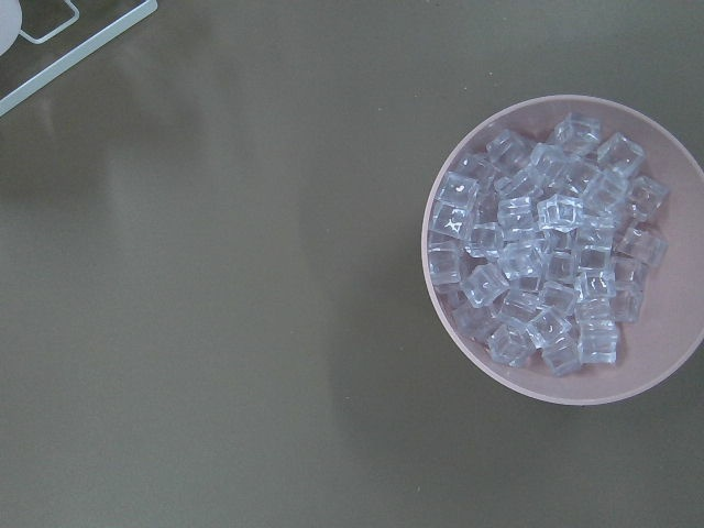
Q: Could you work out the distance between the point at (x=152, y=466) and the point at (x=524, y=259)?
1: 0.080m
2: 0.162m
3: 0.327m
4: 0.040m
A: 3: 0.327m
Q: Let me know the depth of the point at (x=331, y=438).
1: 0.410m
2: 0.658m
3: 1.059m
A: 1: 0.410m
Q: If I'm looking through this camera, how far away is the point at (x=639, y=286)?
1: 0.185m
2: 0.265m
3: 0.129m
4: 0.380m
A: 4: 0.380m
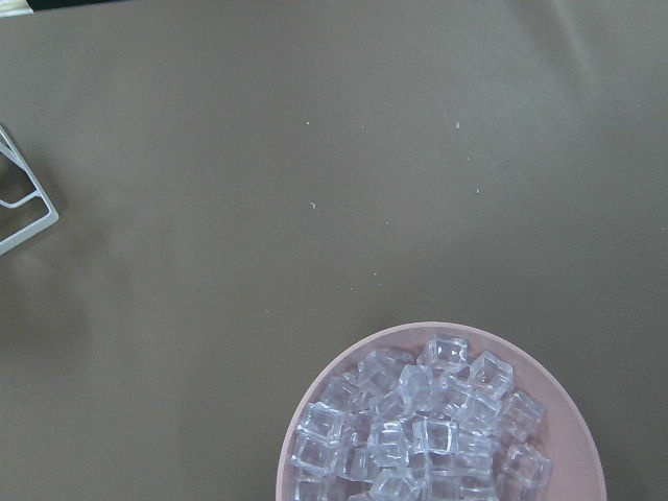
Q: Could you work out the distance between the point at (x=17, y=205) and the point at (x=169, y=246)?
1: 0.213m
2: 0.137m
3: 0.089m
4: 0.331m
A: 2: 0.137m
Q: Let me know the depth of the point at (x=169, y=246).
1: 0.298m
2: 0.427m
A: 2: 0.427m
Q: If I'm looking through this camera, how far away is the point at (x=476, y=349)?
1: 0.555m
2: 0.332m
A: 2: 0.332m
